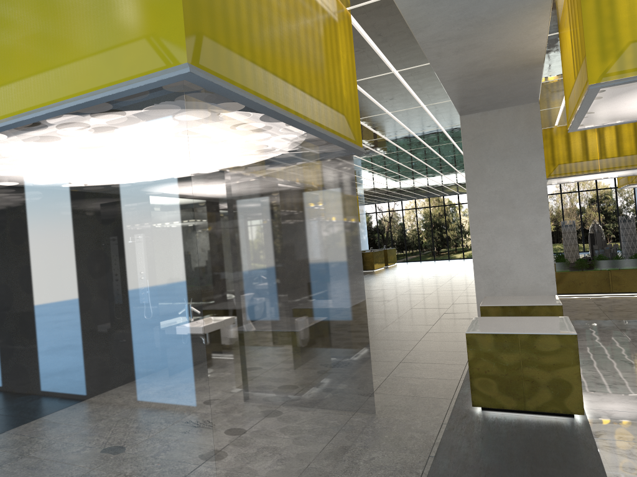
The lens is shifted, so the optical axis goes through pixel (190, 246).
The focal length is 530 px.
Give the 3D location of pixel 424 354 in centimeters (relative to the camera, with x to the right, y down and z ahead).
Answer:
(505, 232, 1142)

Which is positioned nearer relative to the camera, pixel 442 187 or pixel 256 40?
pixel 256 40

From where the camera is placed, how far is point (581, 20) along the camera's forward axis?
6.32 m

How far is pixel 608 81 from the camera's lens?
20.0ft

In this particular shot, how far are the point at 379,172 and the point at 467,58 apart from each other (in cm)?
1920

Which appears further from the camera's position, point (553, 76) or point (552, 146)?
point (552, 146)

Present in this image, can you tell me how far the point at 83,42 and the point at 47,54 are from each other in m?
0.41

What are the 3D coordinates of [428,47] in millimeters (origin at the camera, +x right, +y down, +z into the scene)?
(3583, -2974, 7921)

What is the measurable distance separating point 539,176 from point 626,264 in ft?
30.6

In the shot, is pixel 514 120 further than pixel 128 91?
Yes

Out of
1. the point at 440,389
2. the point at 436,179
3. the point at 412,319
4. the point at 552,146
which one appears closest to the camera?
the point at 440,389

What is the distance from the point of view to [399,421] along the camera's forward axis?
742 cm

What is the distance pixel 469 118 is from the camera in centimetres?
1273

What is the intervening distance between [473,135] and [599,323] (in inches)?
226

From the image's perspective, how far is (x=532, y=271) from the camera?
1216cm

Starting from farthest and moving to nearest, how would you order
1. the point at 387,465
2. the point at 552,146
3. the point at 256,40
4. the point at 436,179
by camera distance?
the point at 436,179 > the point at 552,146 > the point at 387,465 > the point at 256,40

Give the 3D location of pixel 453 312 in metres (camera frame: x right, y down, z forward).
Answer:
(8.48, 2.11, 17.05)

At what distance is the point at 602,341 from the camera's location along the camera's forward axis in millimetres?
11312

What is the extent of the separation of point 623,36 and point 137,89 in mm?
5810

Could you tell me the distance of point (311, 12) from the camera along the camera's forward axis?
631cm

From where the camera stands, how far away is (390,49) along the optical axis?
9399 millimetres

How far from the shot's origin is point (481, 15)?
6899 millimetres

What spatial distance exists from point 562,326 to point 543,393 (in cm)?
103
